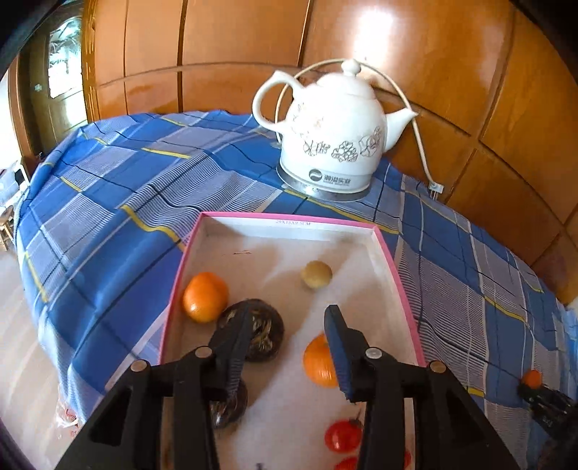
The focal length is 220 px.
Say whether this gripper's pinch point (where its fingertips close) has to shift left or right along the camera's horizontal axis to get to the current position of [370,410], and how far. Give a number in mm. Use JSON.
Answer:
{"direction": "right", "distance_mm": 25}

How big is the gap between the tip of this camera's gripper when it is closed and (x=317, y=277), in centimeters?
5.8

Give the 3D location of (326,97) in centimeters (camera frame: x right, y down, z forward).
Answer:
(4.8, -18.8, 21.9)

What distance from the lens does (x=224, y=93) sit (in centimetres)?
44.8

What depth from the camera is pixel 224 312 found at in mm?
153

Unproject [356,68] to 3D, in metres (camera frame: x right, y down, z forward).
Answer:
(0.091, -0.239, 0.204)

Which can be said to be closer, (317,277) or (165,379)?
(165,379)

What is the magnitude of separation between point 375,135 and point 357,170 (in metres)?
0.054

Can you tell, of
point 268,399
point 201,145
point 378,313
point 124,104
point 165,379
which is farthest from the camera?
point 124,104

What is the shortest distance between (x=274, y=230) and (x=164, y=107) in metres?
0.678

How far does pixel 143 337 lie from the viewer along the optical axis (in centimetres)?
14.4

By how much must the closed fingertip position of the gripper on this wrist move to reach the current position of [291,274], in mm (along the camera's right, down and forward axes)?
(5, -14, 75)

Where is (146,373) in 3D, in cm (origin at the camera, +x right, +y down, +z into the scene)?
(-5.1, 4.4, 6.0)

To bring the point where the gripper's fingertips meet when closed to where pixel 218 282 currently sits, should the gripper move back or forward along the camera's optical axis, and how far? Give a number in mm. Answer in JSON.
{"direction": "forward", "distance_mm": 27}

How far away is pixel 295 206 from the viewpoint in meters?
0.277

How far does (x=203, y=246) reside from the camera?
0.208 metres

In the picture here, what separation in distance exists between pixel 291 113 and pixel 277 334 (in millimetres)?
265

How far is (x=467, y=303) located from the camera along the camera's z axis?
0.214 meters

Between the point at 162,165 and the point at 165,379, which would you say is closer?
the point at 165,379

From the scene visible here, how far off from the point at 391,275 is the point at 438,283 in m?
0.096

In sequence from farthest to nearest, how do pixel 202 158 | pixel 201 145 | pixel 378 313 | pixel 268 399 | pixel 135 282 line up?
pixel 201 145, pixel 202 158, pixel 378 313, pixel 135 282, pixel 268 399

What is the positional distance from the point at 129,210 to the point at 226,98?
426 millimetres

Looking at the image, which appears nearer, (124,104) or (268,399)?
(268,399)

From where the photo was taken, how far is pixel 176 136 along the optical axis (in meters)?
0.398

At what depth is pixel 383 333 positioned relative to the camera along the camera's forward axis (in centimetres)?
17.5

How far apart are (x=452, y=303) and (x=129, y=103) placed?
1.118 m

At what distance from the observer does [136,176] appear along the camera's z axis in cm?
28.8
